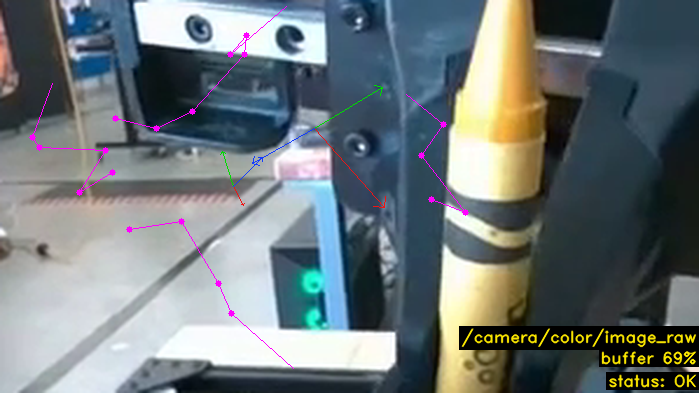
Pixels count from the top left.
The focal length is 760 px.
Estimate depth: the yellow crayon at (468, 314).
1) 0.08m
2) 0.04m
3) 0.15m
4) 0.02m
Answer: 1)
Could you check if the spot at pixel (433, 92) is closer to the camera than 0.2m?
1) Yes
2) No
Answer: 1)
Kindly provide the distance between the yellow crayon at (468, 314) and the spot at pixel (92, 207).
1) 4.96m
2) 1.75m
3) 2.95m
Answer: 1)
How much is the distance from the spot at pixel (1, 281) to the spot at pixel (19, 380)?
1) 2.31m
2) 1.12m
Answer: 2)
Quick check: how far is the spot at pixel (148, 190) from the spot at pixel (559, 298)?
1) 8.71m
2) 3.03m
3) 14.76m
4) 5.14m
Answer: 4)
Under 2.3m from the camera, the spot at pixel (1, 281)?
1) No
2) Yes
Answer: 1)
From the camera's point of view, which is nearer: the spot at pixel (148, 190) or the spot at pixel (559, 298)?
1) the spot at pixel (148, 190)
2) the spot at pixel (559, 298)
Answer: 2)
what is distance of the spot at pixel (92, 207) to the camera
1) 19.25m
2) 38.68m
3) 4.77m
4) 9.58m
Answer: 3)
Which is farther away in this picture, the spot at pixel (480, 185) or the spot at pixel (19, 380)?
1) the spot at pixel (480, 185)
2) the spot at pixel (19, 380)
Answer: 2)
